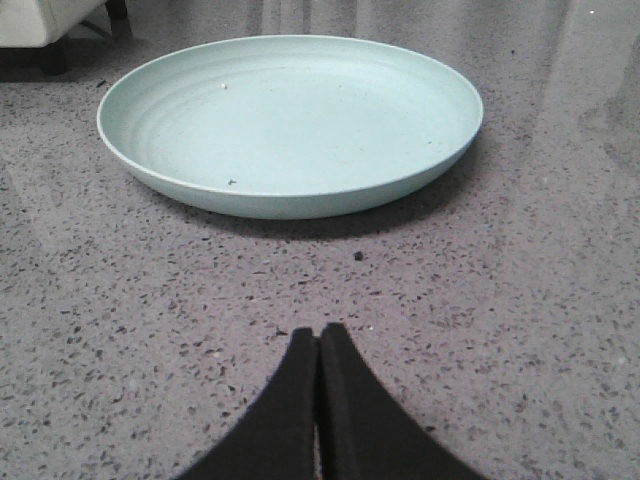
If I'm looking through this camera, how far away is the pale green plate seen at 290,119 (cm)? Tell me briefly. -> Depth: 29.6 cm.
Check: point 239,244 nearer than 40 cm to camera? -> Yes.
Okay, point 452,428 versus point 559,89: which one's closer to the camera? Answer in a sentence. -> Pretty sure it's point 452,428.
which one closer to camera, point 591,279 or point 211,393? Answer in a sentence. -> Point 211,393 sits closer.
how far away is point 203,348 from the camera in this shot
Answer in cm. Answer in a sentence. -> It's roughly 16.6 cm from the lens.
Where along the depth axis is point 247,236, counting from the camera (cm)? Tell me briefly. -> 21.3 cm.
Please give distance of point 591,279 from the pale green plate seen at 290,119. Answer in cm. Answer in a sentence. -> It's about 18.4 cm.
